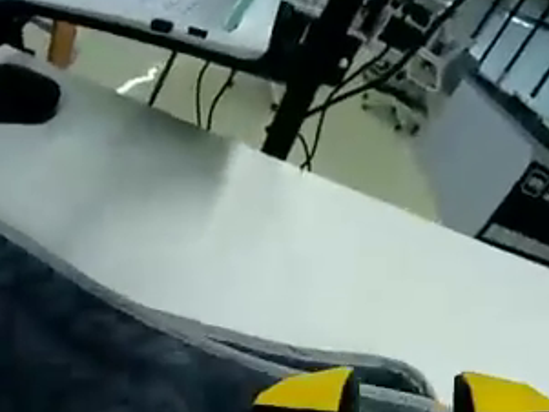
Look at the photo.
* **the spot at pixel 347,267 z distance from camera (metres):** 0.31
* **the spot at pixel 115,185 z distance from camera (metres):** 0.29
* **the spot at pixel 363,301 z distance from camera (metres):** 0.29
